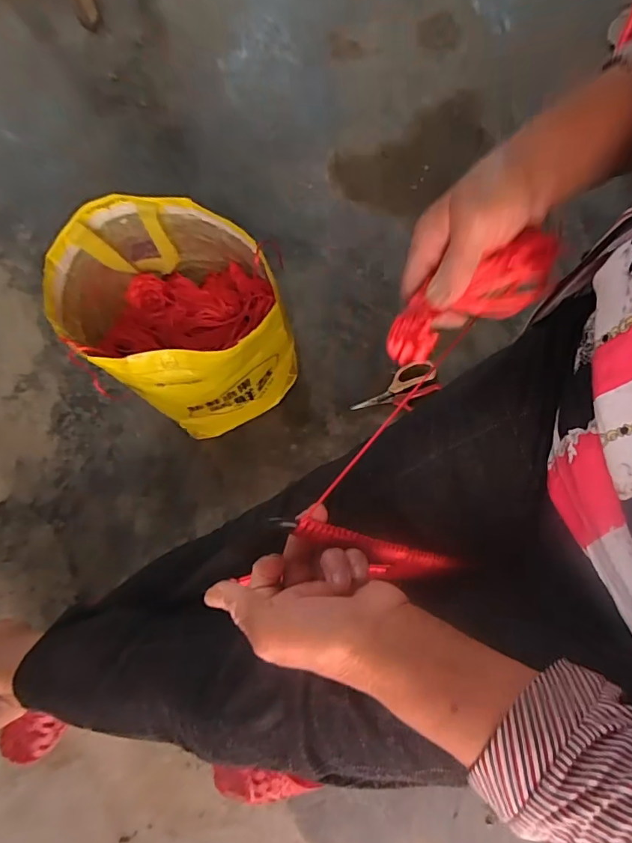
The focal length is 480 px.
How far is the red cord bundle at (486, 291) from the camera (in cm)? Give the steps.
Edge pixels: (386, 346), (559, 249)
Physical size ≈ 13.5 cm
Size in pixels = √((559 - 386)² + (346 - 249)²) = 198 px
Depth = focal length × physical size / size in pixels = 480 × 13.5 / 198 = 32.7 cm
